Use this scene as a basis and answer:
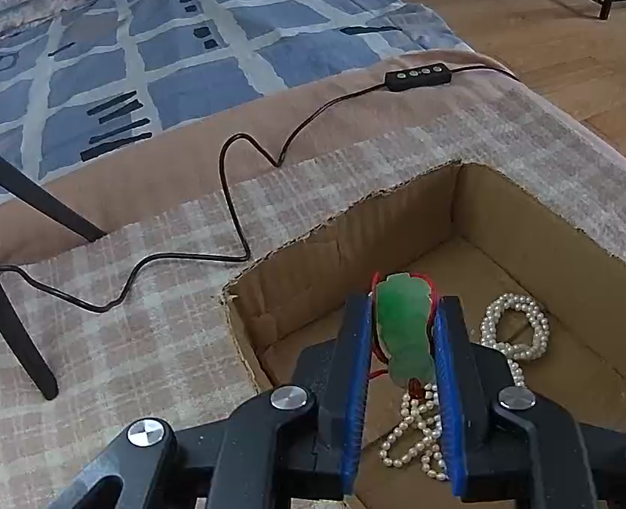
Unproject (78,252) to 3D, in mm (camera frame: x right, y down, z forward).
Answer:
(-181, 4, 325)

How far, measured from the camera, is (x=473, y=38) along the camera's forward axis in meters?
1.168

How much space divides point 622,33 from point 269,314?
1.610 metres

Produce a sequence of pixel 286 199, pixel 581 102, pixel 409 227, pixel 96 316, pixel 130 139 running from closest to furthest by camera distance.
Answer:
pixel 409 227 → pixel 96 316 → pixel 286 199 → pixel 130 139 → pixel 581 102

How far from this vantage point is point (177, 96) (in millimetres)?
481

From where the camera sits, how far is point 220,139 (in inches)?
15.47

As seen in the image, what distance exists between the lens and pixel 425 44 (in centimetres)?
51.0

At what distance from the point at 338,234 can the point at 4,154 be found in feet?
1.438

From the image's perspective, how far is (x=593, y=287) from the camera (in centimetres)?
21.9

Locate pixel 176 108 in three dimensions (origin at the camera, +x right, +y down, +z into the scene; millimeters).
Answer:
(-150, -149, 464)

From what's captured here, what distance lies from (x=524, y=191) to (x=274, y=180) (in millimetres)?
189

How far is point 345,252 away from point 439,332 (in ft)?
0.493

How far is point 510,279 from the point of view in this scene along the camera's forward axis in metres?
0.267

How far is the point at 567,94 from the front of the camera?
3.152 ft

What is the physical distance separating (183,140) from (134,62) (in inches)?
10.19

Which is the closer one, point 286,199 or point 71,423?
point 71,423

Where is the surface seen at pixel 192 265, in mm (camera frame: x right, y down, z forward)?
(-82, 9, 309)

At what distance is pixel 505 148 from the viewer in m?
0.353

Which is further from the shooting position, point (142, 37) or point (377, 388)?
point (142, 37)

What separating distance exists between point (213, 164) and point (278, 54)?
22.4 centimetres

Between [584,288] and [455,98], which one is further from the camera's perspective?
[455,98]

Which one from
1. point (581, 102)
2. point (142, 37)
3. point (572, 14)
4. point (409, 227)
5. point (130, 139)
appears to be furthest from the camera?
point (572, 14)

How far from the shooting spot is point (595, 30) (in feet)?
3.932
